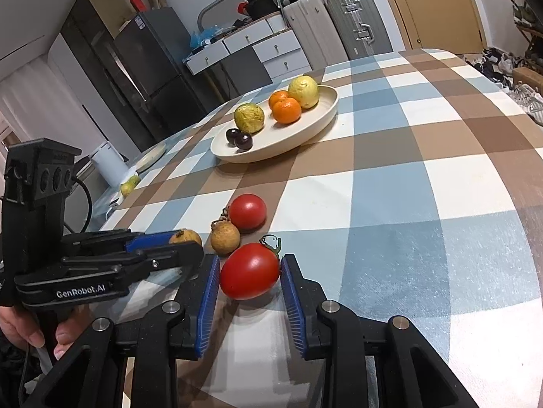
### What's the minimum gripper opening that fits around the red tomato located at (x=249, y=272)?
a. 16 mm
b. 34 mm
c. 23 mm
b.

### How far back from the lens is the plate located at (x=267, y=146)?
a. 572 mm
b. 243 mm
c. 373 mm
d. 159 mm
b.

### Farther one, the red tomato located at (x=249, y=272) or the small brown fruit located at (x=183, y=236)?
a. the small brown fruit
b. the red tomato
a.

